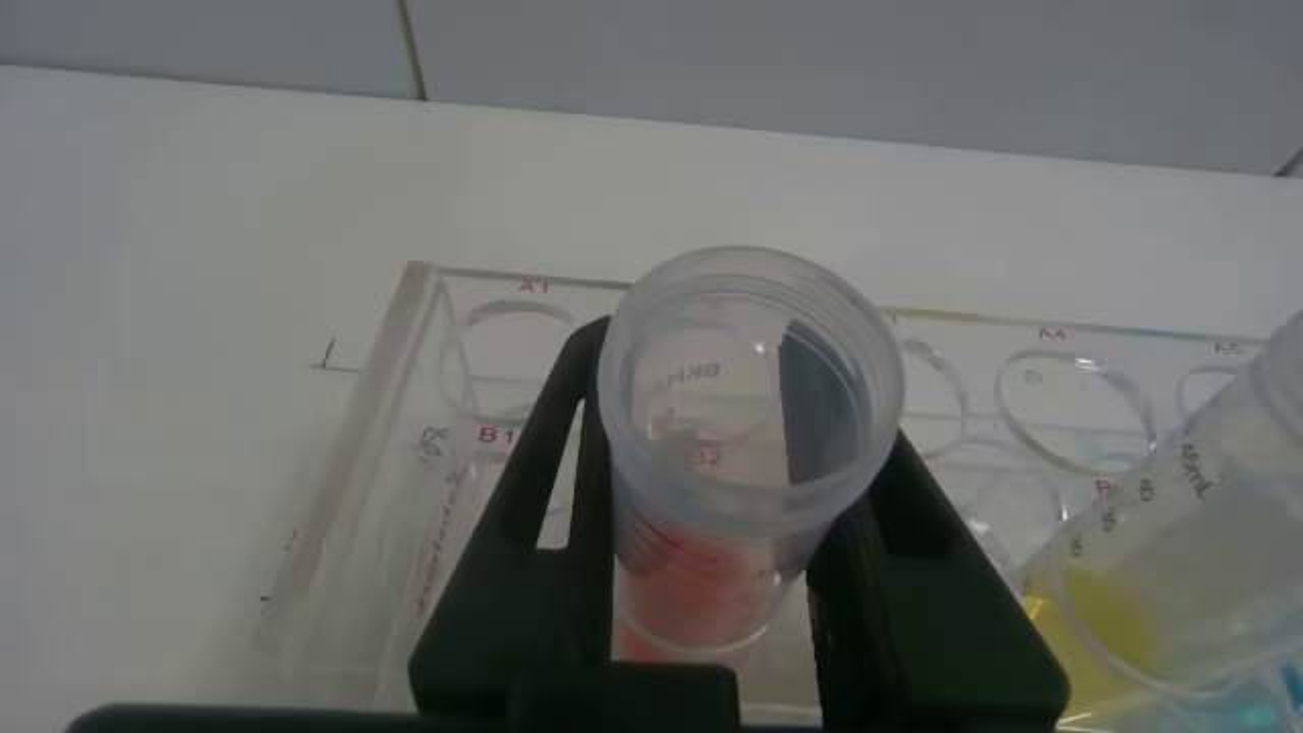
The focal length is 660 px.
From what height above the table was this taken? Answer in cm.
17.2 centimeters.

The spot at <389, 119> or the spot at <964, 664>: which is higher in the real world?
The spot at <964, 664>.

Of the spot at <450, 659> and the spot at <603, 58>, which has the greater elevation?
The spot at <450, 659>.

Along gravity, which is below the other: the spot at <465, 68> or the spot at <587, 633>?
The spot at <465, 68>.

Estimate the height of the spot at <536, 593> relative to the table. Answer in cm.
9.4 centimeters.

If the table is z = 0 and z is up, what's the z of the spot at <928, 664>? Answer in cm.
9.9 centimeters.

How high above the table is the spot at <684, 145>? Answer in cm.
0.0 centimeters.

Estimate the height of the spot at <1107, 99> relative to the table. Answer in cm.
3.0 centimeters.

